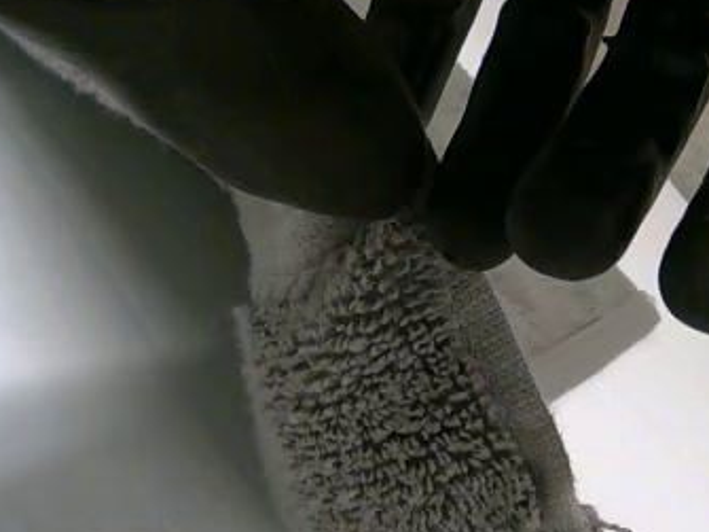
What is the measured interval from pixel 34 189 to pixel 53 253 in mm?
22

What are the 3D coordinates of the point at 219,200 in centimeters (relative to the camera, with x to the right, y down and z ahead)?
(-4.4, -2.1, 28.7)

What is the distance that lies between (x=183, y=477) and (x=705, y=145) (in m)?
0.565

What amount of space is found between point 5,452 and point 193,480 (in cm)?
4.4

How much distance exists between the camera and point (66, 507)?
0.614 feet

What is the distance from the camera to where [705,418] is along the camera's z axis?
1.379ft

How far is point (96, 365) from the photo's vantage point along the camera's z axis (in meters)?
0.216

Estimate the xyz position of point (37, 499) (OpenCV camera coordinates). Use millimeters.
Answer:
(-68, 50, 185)

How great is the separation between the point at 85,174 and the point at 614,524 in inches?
8.85

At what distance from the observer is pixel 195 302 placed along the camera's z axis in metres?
0.250

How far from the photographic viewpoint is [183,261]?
257mm

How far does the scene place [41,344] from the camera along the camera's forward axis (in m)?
0.211

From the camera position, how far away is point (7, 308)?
212 millimetres

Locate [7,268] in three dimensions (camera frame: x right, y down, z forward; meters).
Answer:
(-0.085, 0.001, 0.220)

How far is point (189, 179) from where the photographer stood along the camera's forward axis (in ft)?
0.932

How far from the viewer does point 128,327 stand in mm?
229
